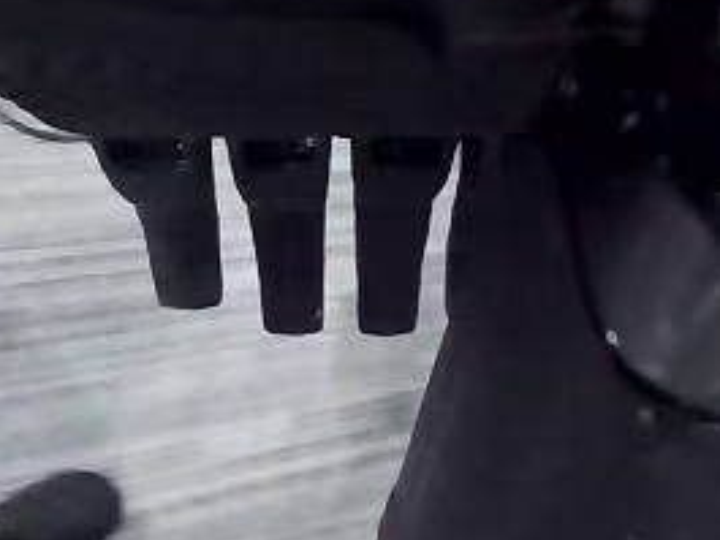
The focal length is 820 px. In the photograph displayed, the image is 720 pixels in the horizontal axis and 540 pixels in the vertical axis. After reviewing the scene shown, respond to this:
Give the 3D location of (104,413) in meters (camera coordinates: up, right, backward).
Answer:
(-0.114, -0.198, -0.634)

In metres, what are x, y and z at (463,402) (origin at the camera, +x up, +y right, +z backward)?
(-0.012, 0.009, -0.072)

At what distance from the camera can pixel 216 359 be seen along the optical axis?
67.2 centimetres

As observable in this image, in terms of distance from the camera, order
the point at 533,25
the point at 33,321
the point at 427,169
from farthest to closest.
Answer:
the point at 33,321 > the point at 427,169 > the point at 533,25

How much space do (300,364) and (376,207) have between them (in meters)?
0.584

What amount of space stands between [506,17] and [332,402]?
2.171 feet

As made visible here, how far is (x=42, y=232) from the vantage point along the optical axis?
2.114 feet

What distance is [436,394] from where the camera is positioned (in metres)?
0.078

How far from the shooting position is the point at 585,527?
0.063m

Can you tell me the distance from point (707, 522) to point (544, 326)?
0.76 inches

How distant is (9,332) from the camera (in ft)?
2.040

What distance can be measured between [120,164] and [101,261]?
0.569 meters

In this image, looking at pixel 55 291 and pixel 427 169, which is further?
pixel 55 291

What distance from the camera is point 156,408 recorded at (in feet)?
2.127

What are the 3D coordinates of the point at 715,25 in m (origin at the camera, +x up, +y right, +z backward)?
(0.015, 0.022, -0.052)

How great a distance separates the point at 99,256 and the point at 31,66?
61.6cm

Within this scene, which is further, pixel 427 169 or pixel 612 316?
pixel 427 169

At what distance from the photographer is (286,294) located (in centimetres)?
14.7

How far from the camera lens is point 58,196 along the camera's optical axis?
25.74 inches

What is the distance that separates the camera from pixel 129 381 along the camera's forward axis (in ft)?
2.114

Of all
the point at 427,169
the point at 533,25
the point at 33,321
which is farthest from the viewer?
the point at 33,321

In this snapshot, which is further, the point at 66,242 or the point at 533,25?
the point at 66,242
